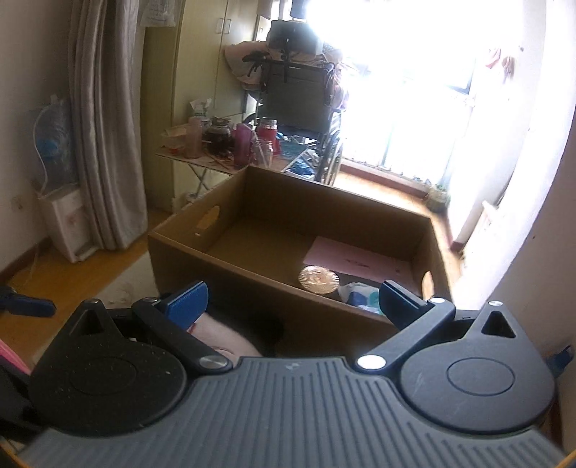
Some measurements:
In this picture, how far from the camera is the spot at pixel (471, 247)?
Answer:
1.57 meters
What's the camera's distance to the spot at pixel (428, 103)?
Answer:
2.08 meters
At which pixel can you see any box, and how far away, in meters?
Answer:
(288, 273), 0.46 meters
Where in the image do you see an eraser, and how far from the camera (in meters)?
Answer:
No eraser in view, so I can't say.
